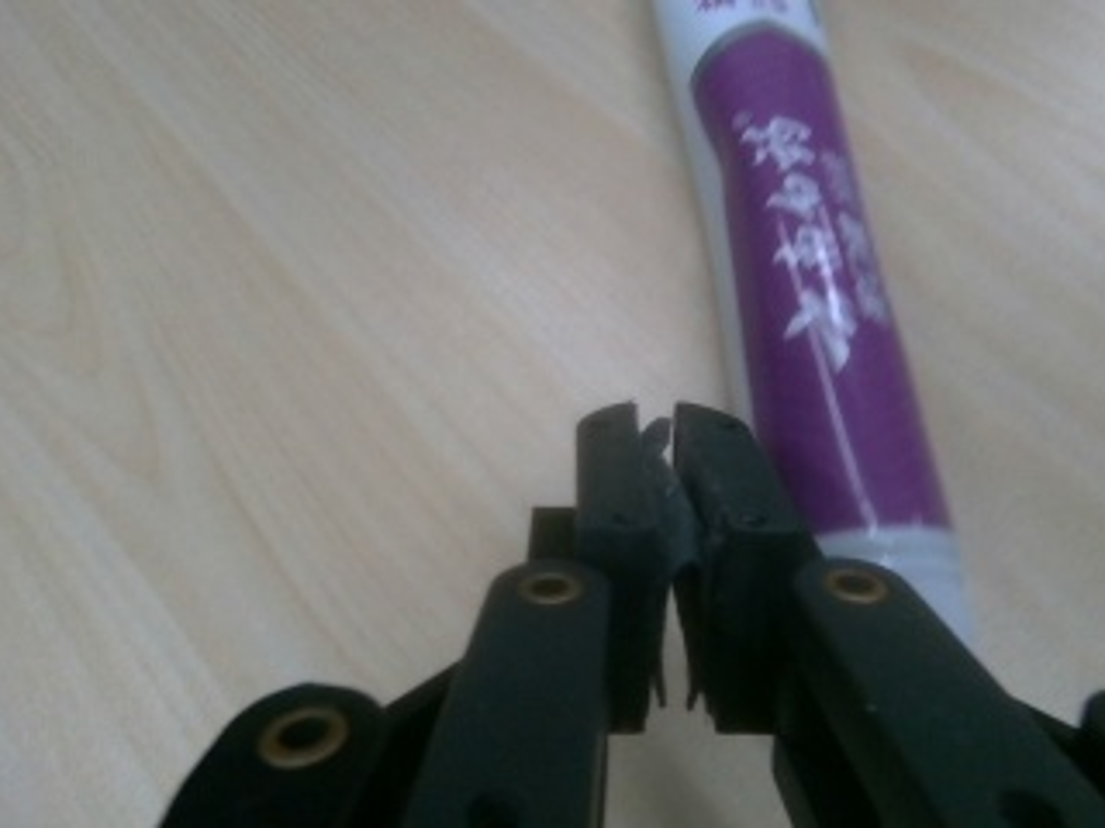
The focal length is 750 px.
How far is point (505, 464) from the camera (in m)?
0.149
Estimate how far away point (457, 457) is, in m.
0.150
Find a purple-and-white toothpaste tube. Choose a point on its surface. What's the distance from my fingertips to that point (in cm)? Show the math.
Where the fingertips would meet: at (645, 457), depth ≈ 11.2 cm
Purple-and-white toothpaste tube: at (816, 363), depth ≈ 11.4 cm
Ahead = object depth − fingertip depth = 11.4 − 11.2 = 0.2 cm
Right of the fingertips ≈ 2.6 cm
Down from the fingertips ≈ -1.4 cm
Straight-line distance = √(ahead² + right² + down²) = √(0.2² + 2.6² + (-1.4)²) = 3.0 cm
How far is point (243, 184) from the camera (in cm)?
18.4
